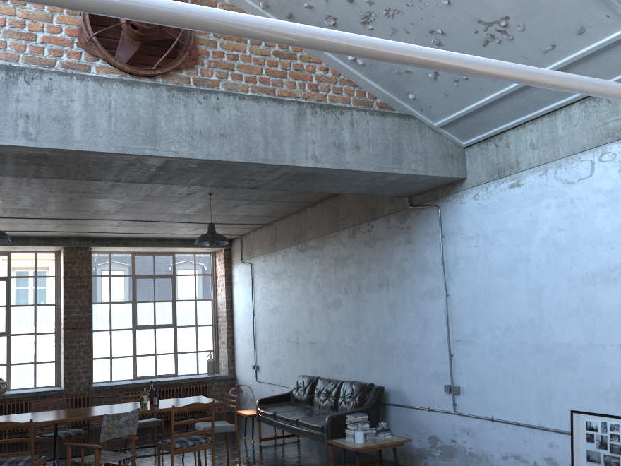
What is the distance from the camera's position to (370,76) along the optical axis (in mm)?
6530

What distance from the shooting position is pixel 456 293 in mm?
7175

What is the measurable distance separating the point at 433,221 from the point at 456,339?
4.76 feet

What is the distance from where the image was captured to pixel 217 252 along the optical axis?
586 inches

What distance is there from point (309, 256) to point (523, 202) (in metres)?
4.99

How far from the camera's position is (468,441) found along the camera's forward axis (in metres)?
6.92

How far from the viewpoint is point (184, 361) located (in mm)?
14442

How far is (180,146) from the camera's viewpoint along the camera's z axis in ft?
18.5

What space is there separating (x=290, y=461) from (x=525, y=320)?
4129 millimetres

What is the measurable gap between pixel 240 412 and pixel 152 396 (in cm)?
234

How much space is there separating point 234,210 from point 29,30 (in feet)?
19.1

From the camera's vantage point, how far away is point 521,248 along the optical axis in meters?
6.27

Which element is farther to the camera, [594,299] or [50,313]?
[50,313]

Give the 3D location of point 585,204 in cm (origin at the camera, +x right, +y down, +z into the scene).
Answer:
(246, -26, 559)

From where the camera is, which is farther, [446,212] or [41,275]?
[41,275]

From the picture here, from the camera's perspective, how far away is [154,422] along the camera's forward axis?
939 centimetres

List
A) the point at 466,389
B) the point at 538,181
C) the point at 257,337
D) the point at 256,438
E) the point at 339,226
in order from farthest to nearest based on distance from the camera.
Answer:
1. the point at 257,337
2. the point at 256,438
3. the point at 339,226
4. the point at 466,389
5. the point at 538,181

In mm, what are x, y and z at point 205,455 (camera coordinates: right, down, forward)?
(-1429, 3016, 8425)

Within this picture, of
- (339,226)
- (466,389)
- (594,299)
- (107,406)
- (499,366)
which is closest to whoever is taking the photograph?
(594,299)

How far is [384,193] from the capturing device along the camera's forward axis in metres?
7.70

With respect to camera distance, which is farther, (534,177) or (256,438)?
(256,438)

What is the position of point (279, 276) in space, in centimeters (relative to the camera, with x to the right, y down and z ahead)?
(-58, 82, 1186)

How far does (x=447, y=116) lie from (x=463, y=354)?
2.64 meters
